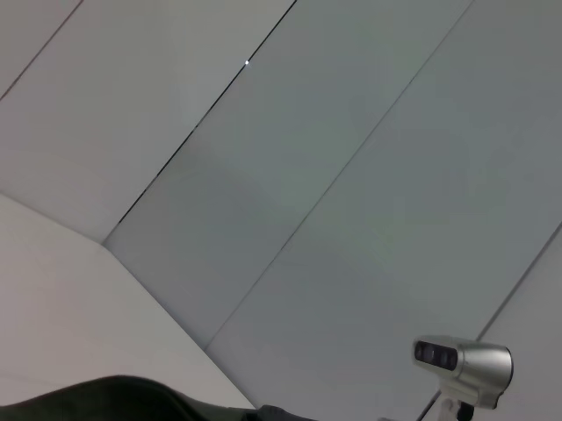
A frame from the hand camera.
Find the depth of the spot at column 245, row 274. A rough figure will do. Tell me briefly.
1045 millimeters, roughly.

Which is the more distant of the spot at column 33, row 295 and the spot at column 81, row 224? Answer in a sentence.
The spot at column 81, row 224 lies farther out.

How far is the spot at column 245, row 274 located from the spot at column 33, row 295? A rough figure will do. Tell me briefly.
Straight line: 438 millimeters.

Give me the range from the camera to the spot at column 372, row 33. A rough figure will do. Answer in a sentence.
The spot at column 372, row 33 sits about 1126 millimeters away.

Estimate how far the spot at column 265, row 38 lies from the spot at column 81, row 224 in the physical scene. A rough figure will do. Tell me briefly.
Best guess: 586 millimeters.

